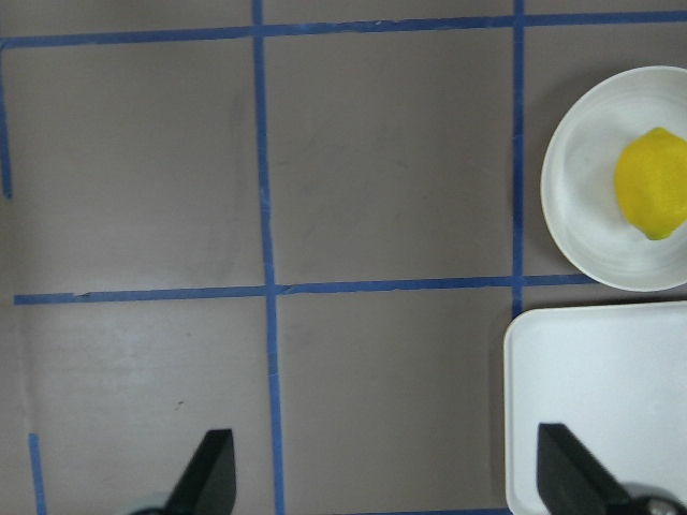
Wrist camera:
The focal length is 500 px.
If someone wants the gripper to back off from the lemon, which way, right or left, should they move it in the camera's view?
Left
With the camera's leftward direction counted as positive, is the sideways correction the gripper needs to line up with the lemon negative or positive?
Negative
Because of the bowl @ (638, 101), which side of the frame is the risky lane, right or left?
Right
